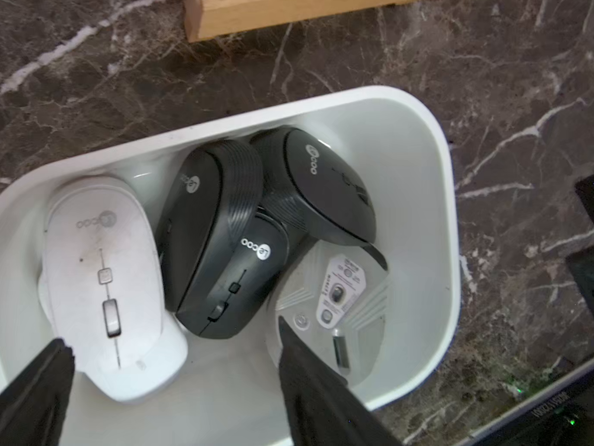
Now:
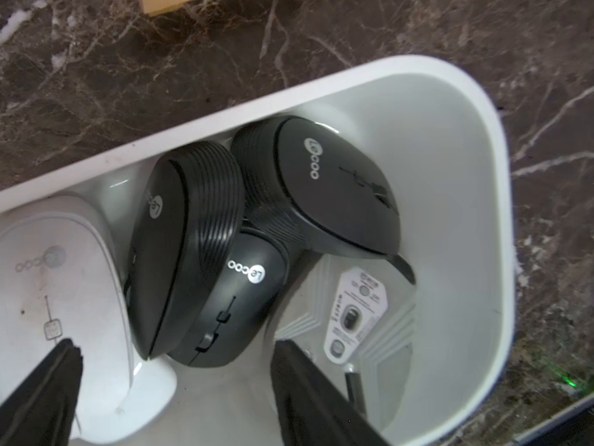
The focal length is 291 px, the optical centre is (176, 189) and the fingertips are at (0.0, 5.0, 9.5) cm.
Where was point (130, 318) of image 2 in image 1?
[162, 277]
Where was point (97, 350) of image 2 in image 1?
[137, 300]
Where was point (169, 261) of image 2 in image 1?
[203, 229]
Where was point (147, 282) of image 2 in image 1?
[180, 247]
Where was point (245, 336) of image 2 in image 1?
[251, 307]
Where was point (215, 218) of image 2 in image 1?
[241, 196]
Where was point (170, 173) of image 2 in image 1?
[205, 158]
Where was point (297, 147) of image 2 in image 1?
[300, 149]
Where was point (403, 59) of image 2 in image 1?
[378, 88]
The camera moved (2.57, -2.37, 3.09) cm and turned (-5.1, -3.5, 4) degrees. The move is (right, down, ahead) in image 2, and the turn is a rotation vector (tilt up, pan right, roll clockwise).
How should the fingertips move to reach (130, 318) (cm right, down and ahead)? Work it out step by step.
Match in image 1: (162, 277)
Lens distortion: small
With the camera's turn undone = (162, 277) rotated by (5.1, 3.5, -4) degrees = (185, 250)
Shift in y = 250 − 318 = -68 px
Pixels from centre = 250 − 189 = 61 px
Depth = (focal length × move down − pixels from centre × move ahead) ÷ shift = (291 × (-2.37) − 61 × 3.09) ÷ (-68) = (-689.67 − 188.49) ÷ (-68) = -878.16 ÷ (-68) = 12.9 cm
Right of the camera ≈ -2.1 cm
Down from the camera ≈ 5.3 cm
From the fingertips = (right, down, depth) − fingertips = (-2.1, 5.3, 12.9) − (0.0, 5.0, 9.5) = (-2.1, 0.3, 3.4) cm
Between the fingers? no
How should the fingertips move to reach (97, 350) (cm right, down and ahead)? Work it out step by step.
Match in image 1: (137, 300)
Lens distortion: small
With the camera's turn undone = (137, 300) rotated by (5.1, 3.5, -4) degrees = (163, 272)
Shift in y = 272 − 350 = -78 px
Pixels from centre = 272 − 189 = 83 px
Depth = (focal length × move down − pixels from centre × move ahead) ÷ shift = (291 × (-2.37) − 83 × 3.09) ÷ (-78) = (-689.67 − 256.47) ÷ (-78) = -946.14 ÷ (-78) = 12.1 cm
Right of the camera ≈ -3.3 cm
Down from the camera ≈ 6.3 cm
From the fingertips = (right, down, depth) − fingertips = (-3.3, 6.3, 12.1) − (0.0, 5.0, 9.5) = (-3.3, 1.3, 2.6) cm
Between the fingers? no
